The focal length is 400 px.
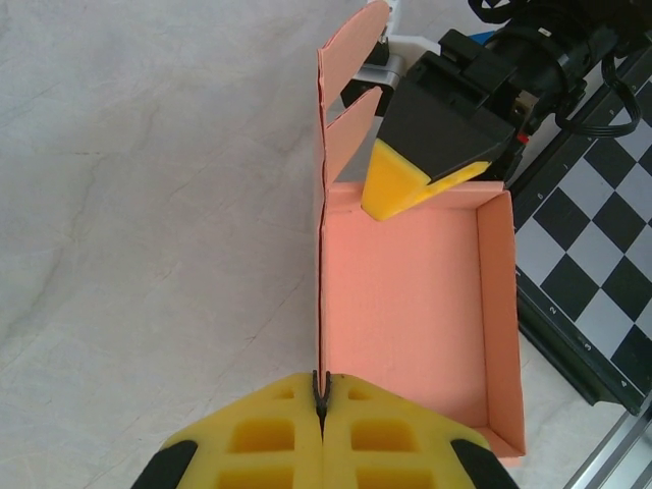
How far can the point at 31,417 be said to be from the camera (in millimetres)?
267

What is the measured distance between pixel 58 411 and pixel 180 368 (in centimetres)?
8.3

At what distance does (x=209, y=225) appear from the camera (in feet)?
1.03

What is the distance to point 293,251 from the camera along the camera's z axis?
1.055 ft

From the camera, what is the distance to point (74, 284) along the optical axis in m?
0.29

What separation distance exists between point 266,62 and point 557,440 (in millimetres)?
407

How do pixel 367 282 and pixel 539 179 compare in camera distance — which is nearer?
pixel 367 282

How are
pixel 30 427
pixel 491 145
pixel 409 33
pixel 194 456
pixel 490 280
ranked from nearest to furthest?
pixel 194 456 < pixel 491 145 < pixel 490 280 < pixel 30 427 < pixel 409 33

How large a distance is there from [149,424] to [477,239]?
0.841 ft

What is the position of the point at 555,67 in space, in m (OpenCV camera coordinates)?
(0.128, -0.097, 0.215)

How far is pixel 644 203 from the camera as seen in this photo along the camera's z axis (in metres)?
0.35

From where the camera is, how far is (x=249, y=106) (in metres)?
0.34

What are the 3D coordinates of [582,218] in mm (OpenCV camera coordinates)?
(218, -23, 330)

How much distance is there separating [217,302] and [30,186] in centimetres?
16.3

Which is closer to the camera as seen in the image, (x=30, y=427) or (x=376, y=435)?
(x=376, y=435)

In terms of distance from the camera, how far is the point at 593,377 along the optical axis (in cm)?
31.5

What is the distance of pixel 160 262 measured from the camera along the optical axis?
30.1 cm

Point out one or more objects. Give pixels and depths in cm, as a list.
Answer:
- box floor (408, 295): 25.1 cm
